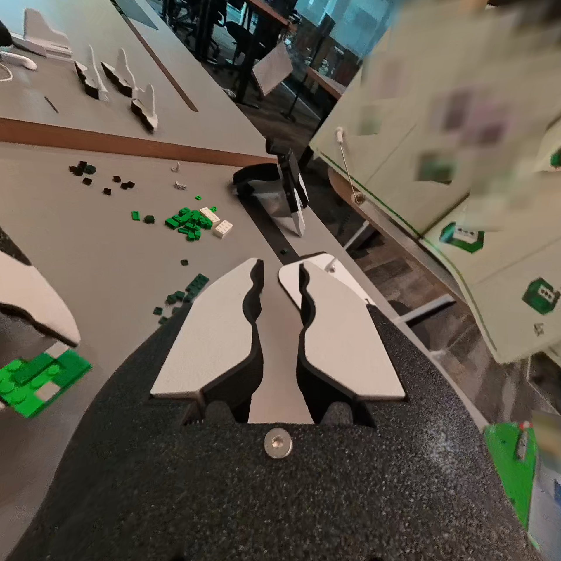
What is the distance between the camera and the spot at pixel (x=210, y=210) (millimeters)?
391
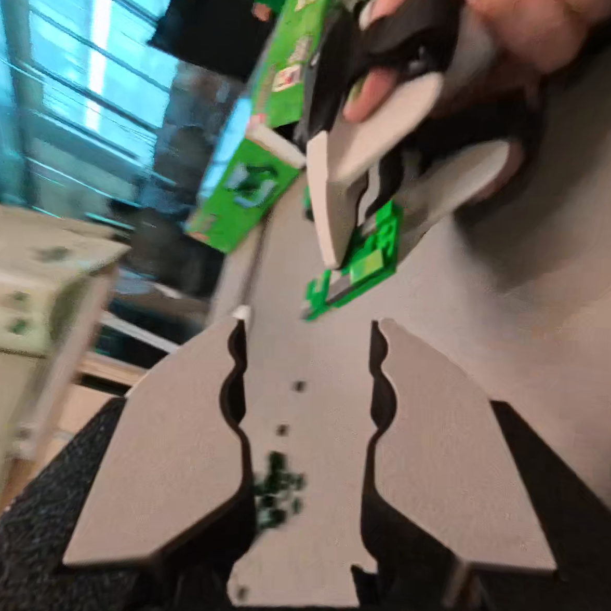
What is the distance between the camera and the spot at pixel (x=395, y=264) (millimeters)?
145
